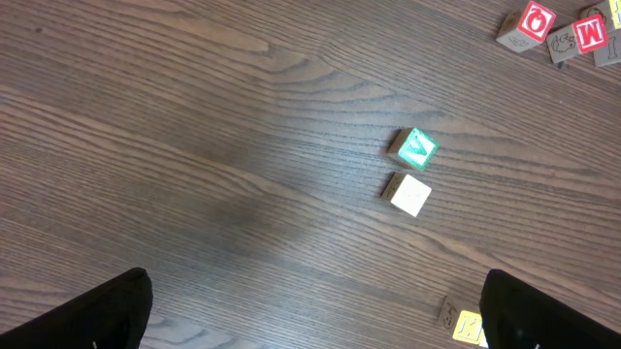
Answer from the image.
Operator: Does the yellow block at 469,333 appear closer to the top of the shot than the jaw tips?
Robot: No.
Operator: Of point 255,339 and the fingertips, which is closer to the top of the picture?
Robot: The fingertips are closer to the top edge than point 255,339.
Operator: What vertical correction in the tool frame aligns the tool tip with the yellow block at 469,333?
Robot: Go 20.0 centimetres down.
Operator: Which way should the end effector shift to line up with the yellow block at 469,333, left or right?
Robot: Right!
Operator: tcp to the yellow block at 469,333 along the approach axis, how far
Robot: About 13.4 centimetres.
